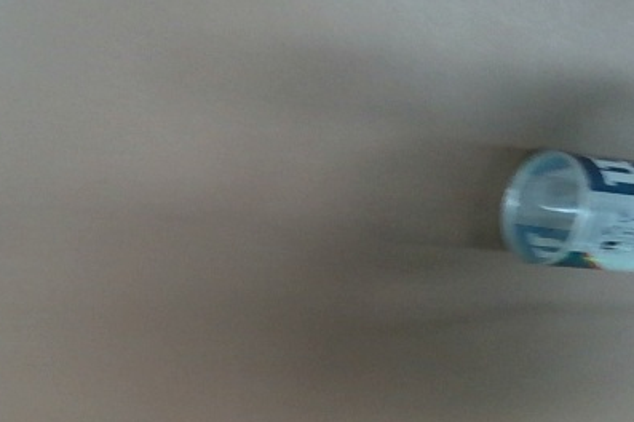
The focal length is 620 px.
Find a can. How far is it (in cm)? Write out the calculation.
Pixel: (591, 213)
Edge pixels: (619, 271), (629, 161)
Size in pixels = √((629 − 619)² + (271 − 161)²) = 110 px
Real size ≈ 6.8 cm
Depth = focal length × real size / size in pixels = 620 × 6.8 / 110 = 38.3 cm
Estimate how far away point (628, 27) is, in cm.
40.3
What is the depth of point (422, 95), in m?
0.400
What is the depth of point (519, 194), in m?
0.423
